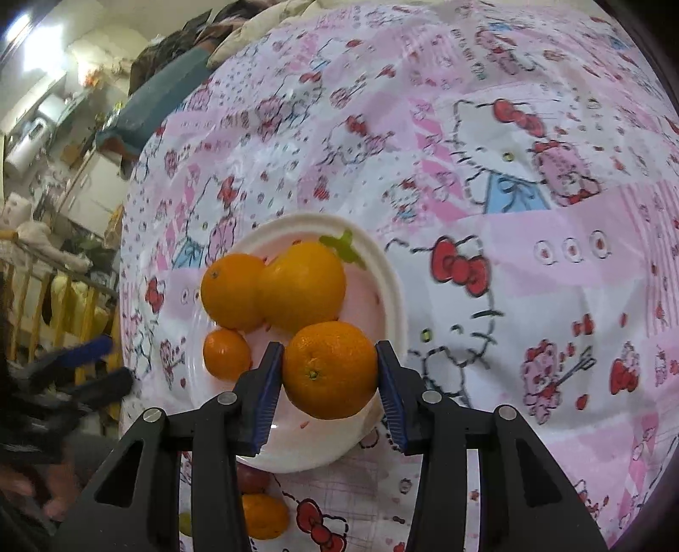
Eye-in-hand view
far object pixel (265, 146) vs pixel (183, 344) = pixel (265, 146)
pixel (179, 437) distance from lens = 61 mm
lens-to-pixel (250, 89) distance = 368 mm
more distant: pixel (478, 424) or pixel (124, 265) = pixel (124, 265)
